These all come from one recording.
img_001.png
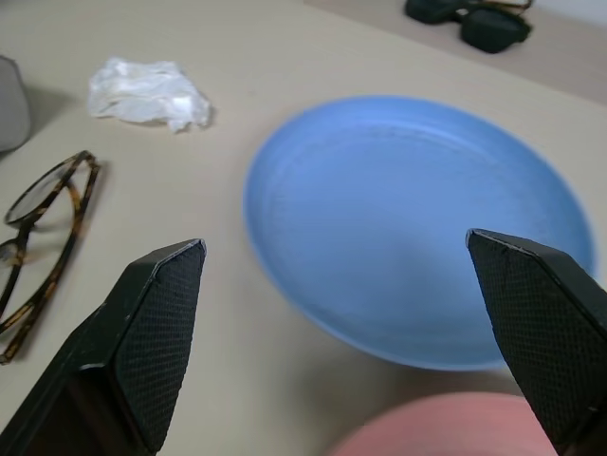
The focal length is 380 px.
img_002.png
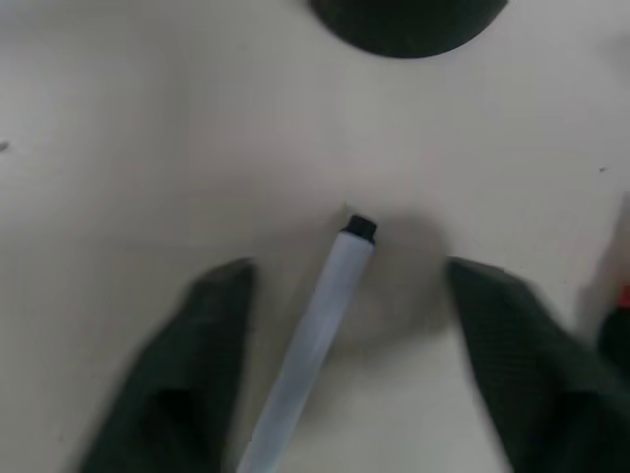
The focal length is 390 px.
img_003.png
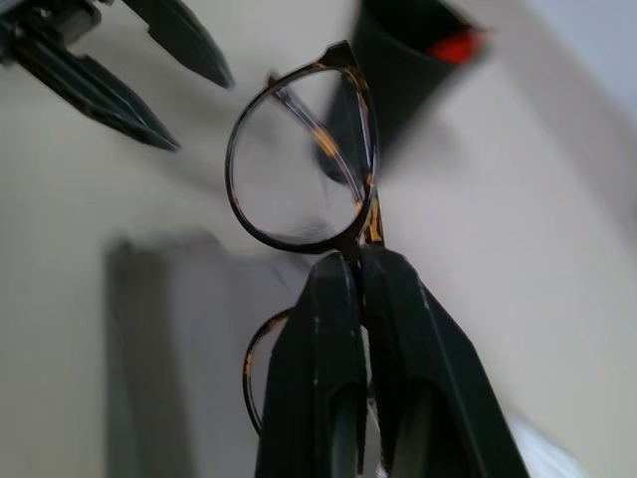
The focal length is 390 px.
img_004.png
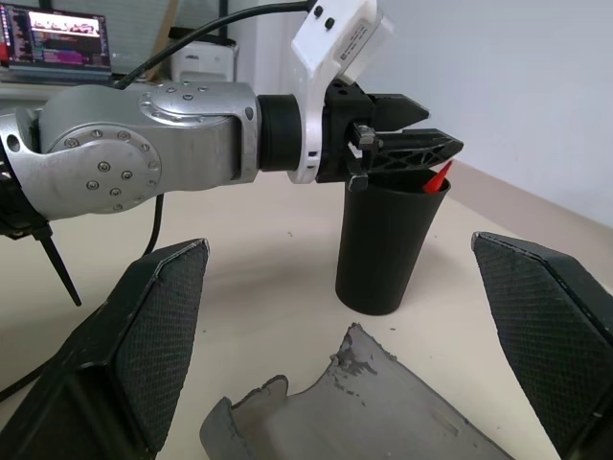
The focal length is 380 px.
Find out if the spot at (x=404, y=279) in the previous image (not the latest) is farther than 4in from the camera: No
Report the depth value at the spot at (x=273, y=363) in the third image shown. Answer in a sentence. Seen from the camera, the spot at (x=273, y=363) in the third image shown lies at a depth of 2.5in.
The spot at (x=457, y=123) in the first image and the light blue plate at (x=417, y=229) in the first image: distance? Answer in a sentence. Going straight from the spot at (x=457, y=123) in the first image to the light blue plate at (x=417, y=229) in the first image covers 4.0in.
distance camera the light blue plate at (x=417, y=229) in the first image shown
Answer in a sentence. The picture puts the light blue plate at (x=417, y=229) in the first image shown at a depth of 8.7in.
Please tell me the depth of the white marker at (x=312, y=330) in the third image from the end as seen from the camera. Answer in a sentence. From the lens, the white marker at (x=312, y=330) in the third image from the end is about 3.8in away.
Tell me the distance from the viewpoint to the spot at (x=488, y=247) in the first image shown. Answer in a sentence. The spot at (x=488, y=247) in the first image shown appears at a camera distance of 3.6in.
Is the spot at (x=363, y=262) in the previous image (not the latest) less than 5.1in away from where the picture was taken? Yes
